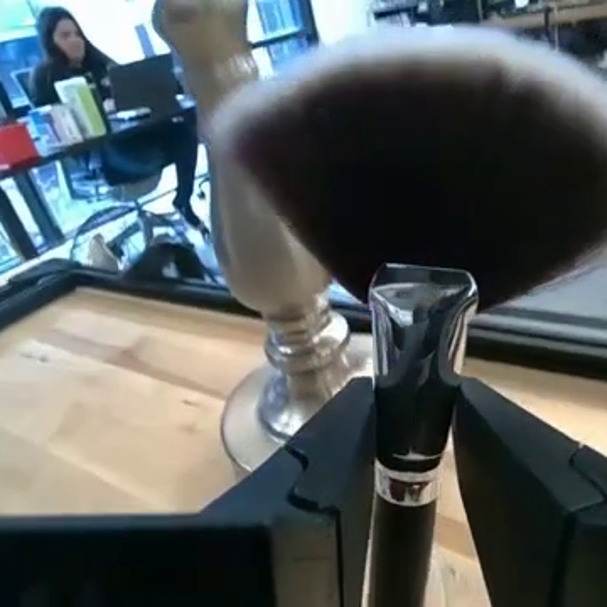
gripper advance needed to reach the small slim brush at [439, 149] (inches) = 0.2
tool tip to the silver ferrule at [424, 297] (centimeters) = 2.5
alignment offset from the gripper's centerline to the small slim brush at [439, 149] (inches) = right 0.1; up 1.9
